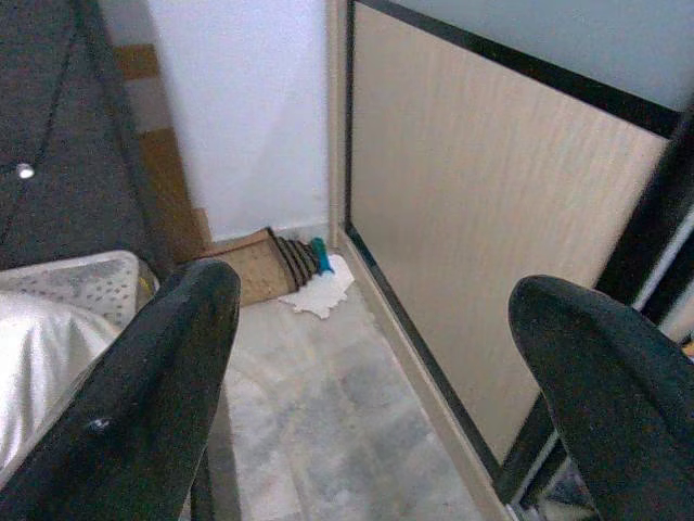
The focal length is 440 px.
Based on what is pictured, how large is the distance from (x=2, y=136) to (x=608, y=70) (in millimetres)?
771

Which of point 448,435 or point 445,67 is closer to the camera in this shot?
point 445,67

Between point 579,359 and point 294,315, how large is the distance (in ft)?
3.714

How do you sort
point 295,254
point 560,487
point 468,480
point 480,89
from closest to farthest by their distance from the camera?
point 480,89
point 560,487
point 468,480
point 295,254

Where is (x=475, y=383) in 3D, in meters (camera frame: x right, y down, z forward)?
(0.221, 0.222, 0.786)

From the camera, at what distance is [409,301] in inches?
39.39

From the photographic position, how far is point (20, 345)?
47.9 centimetres

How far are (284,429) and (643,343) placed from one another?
94.3 centimetres

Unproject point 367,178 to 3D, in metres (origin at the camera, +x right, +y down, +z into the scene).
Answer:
(0.039, -0.198, 1.091)

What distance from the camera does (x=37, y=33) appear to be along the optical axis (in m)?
0.579

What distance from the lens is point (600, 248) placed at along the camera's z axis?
46.0 centimetres

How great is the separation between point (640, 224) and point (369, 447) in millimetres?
683

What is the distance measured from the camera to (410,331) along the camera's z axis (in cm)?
101.9

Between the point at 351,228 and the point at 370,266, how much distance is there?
156mm

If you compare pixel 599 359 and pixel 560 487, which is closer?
pixel 599 359

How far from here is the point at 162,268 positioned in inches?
31.64

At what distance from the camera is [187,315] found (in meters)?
0.074

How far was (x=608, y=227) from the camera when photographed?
1.457 ft

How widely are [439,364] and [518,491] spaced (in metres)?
0.267

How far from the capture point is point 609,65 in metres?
0.415

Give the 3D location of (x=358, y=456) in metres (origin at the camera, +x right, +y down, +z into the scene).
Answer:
(0.014, 0.396, 0.886)

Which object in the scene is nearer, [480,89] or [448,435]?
[480,89]

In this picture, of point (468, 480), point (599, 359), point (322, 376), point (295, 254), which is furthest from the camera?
point (295, 254)
